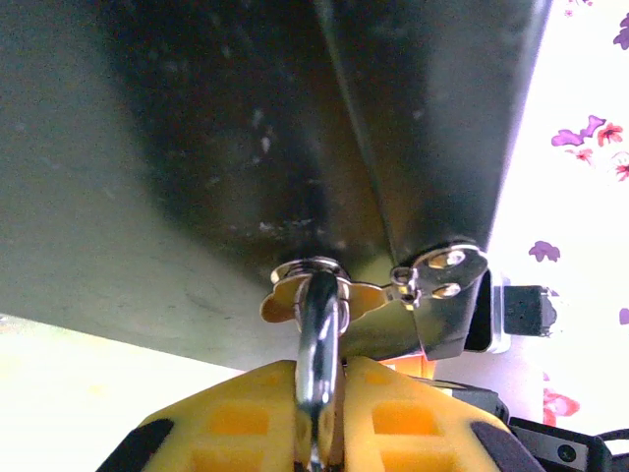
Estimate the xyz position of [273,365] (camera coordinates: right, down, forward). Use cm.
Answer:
(-0.9, 2.9, 8.5)

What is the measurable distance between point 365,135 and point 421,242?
28mm

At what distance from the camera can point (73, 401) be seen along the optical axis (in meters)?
0.12

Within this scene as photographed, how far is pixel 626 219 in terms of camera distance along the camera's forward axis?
1.758 feet

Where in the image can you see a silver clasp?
(444,273)

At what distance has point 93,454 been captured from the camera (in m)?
0.12

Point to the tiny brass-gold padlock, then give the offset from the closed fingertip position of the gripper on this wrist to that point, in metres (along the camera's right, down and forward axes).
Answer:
[316,329], offset (-0.001, -0.013, -0.027)

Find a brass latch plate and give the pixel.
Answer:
(280, 300)

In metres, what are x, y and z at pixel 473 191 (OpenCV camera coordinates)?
(0.025, -0.007, 0.060)

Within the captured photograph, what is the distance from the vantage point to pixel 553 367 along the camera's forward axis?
1.806 feet

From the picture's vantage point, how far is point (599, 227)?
54.5cm

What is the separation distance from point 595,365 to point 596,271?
131mm

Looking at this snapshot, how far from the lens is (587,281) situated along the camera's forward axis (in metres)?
0.55

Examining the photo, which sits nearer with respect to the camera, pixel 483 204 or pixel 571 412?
pixel 483 204

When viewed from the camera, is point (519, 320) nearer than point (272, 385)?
No

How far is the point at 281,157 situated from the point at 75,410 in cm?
11.6

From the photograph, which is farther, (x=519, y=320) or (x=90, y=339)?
(x=519, y=320)

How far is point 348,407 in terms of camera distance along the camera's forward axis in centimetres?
6.9

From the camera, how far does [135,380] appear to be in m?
0.14

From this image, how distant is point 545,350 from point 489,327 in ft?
1.54
